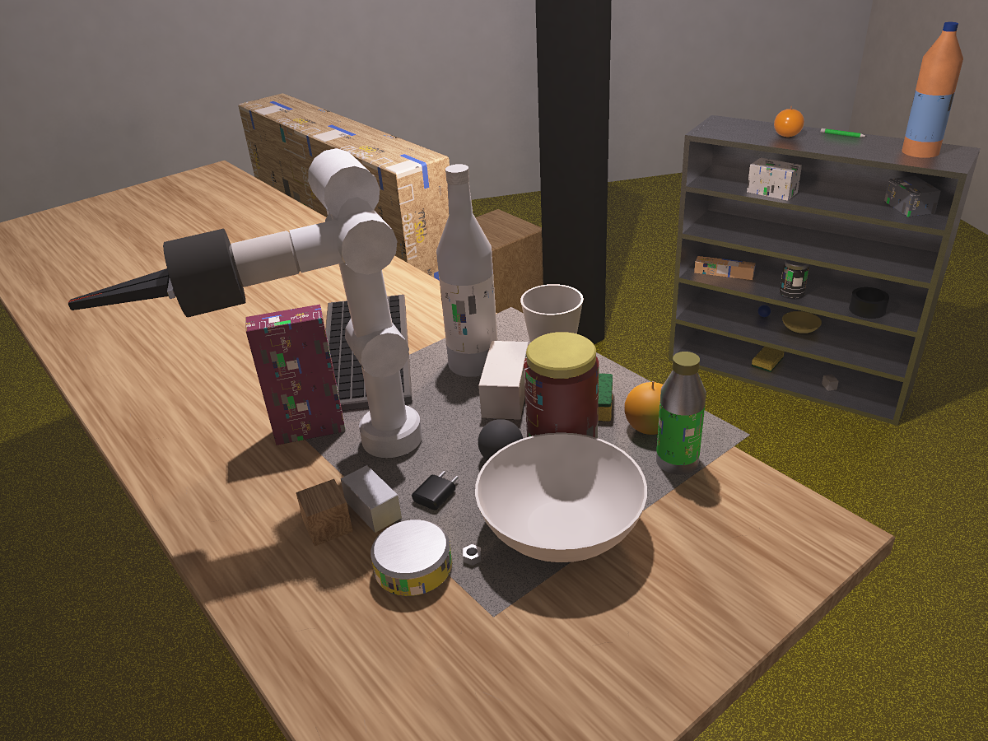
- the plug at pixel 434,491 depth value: 96.4 cm.
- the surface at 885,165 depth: 205.0 cm.
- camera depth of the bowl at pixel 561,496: 95.8 cm.
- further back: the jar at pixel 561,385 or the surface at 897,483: The surface at 897,483.
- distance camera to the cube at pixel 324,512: 90.4 cm.
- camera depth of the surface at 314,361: 102.5 cm.
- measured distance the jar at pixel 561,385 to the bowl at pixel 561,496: 13.3 cm.
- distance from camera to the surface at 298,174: 220.2 cm.
